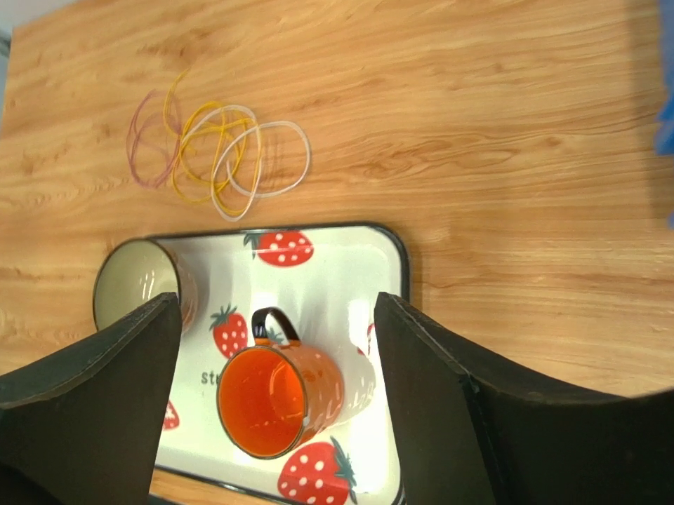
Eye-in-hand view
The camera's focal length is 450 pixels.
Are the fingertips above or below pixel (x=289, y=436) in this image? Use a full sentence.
In the image, the fingertips are above pixel (x=289, y=436).

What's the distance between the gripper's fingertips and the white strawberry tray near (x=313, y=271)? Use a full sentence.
The white strawberry tray near (x=313, y=271) lies roughly 30.8 cm from the fingertips.

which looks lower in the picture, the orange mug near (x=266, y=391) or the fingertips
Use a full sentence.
The orange mug near (x=266, y=391) is lower in the picture.

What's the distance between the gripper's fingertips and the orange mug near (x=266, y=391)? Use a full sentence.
The orange mug near (x=266, y=391) lies roughly 31.2 cm from the fingertips.

